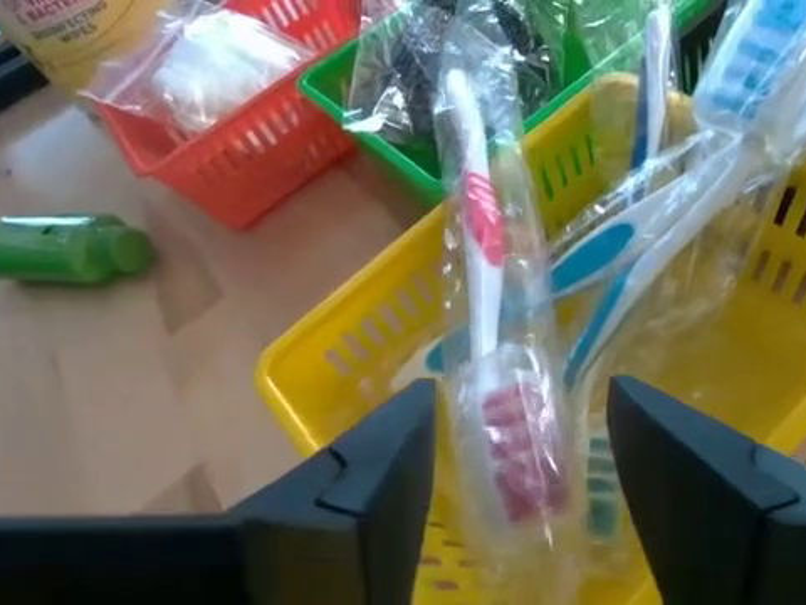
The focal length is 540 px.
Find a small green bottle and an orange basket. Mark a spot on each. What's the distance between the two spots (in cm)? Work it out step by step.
Small green bottle: pixel (62, 249), depth ≈ 27.0 cm
Orange basket: pixel (239, 167), depth ≈ 25.1 cm
Gap across the image ≈ 10.5 cm
Depth gap = 27.0 − 25.1 = 1.9 cm
Distance = √(gap across the image² + depth gap²) = √(10.5² + 1.9²) = 10.7 cm
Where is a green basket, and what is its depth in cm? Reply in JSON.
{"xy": [403, 157], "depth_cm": 18.9}
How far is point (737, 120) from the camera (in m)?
0.122
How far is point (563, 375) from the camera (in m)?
0.134
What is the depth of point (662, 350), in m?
0.178
